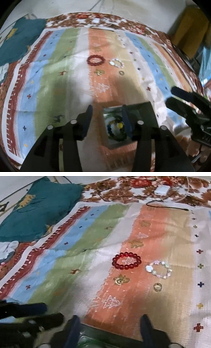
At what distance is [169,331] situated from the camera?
0.23 m

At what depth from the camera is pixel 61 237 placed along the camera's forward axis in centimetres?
60.9

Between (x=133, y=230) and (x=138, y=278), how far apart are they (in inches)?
8.78

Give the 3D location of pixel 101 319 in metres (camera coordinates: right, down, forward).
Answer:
(-0.008, 0.114, 0.287)

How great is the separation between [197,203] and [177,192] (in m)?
0.15

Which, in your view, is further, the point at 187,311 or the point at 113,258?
the point at 113,258

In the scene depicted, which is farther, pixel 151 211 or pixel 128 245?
pixel 151 211

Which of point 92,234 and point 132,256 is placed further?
point 92,234

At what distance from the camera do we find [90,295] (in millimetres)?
344

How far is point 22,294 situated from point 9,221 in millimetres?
547

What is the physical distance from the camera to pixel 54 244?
585 millimetres

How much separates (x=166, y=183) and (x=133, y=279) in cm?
78.2

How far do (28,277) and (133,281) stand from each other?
34.5 cm

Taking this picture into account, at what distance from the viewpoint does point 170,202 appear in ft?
2.14

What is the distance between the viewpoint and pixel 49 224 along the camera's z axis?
685 millimetres

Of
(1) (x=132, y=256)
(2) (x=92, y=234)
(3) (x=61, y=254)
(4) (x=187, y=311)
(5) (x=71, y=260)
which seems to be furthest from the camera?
(2) (x=92, y=234)

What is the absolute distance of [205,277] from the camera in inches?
11.79

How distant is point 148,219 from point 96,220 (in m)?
0.23

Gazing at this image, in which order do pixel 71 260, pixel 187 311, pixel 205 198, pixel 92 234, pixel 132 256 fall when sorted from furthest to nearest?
pixel 205 198 > pixel 92 234 > pixel 71 260 > pixel 132 256 > pixel 187 311

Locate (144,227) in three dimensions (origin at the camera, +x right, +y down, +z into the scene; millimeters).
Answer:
(138, -128, 520)

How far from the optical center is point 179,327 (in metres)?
0.23

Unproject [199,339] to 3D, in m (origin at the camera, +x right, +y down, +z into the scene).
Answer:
(0.168, 0.133, 0.201)

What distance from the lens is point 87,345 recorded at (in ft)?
0.80
